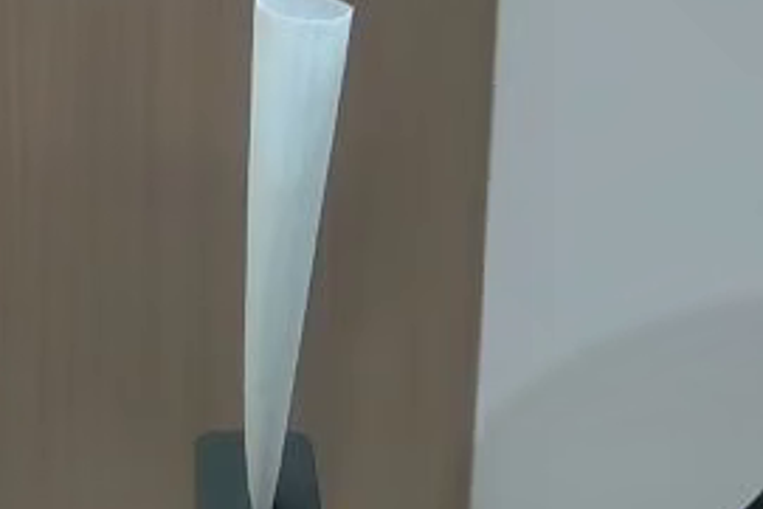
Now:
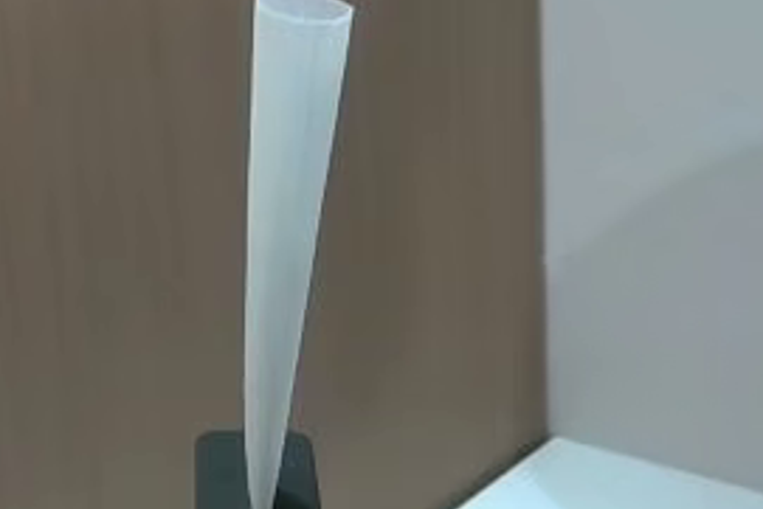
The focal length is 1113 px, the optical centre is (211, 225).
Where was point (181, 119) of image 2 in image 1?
[166, 250]
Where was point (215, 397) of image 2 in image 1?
[168, 506]
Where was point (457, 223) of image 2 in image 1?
[399, 366]
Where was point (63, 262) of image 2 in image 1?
[49, 369]
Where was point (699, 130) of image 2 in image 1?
[621, 303]
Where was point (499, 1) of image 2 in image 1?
[453, 170]
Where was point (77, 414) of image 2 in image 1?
out of view
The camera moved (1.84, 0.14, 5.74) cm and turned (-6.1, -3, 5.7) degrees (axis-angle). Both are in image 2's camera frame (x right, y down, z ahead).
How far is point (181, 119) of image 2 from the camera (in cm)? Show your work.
Match in image 1: (166, 250)
Lens distortion: small
Without the rotation = (166, 250) rotated by (6.1, 3, -5.7) degrees = (221, 133)
Disparity in x = 221 - 181 = 40 px
Pixels from centre = 221 - 211 = 10 px
Depth = (focal length · move right - pixels from centre · move ahead) / disparity = (1113 · 1.84 - 10 · 5.74) / 40 = (2047.92 - 57.4) / 40 = 1990.52 / 40 = 49.8 cm
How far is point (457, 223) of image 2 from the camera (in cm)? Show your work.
Match in image 1: (399, 366)
Lens distortion: small
Without the rotation = (399, 366) rotated by (6.1, 3, -5.7) degrees = (465, 225)
Disparity in x = 465 - 457 = 8 px, too small to triangulate
Depth ≈ 66.2 cm
